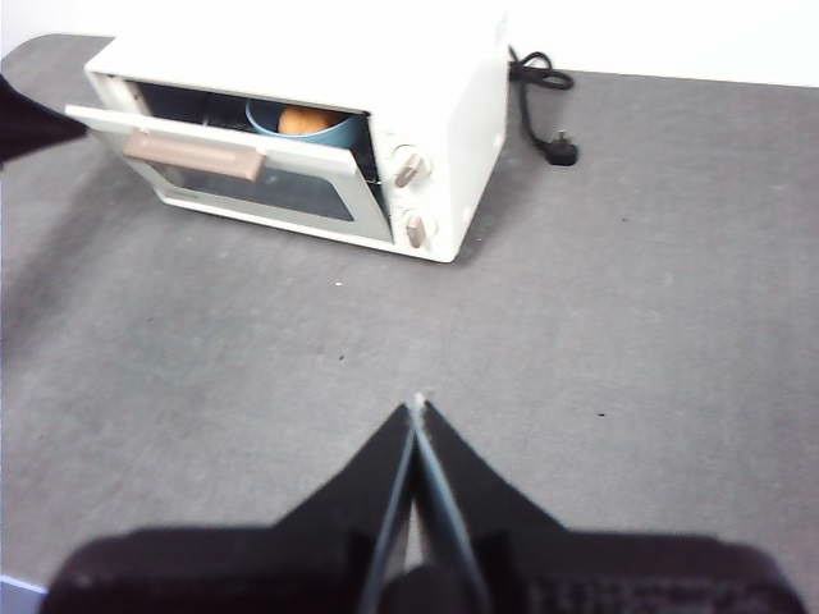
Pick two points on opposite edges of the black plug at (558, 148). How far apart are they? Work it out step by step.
Physical size ≈ 3.9 cm
Opposite edges: (551, 140), (572, 164)
Size in the image = √((572 - 551)² + (164 - 140)²) = 32 px
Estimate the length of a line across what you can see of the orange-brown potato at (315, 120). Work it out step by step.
Physical size ≈ 5.7 cm
Opposite edges: (279, 120), (339, 120)
Size in the image = 339 - 279 = 60 px
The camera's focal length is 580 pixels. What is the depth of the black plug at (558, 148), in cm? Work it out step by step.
Distance = focal length · physical size / size in the image = 580 · 3.9 / 32 = 70.7 cm
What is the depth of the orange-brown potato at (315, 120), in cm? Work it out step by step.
Distance = focal length · physical size / size in the image = 580 · 5.7 / 60 = 55.1 cm
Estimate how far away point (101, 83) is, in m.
0.546
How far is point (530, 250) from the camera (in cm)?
62.7
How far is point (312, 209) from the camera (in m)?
0.602
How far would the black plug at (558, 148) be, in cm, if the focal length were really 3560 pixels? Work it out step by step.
Distance = focal length · physical size / size in the image = 3560 · 3.9 / 32 = 433.9 cm
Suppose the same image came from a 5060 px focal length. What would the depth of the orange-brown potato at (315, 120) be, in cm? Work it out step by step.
Distance = focal length · physical size / size in the image = 5060 · 5.7 / 60 = 480.7 cm
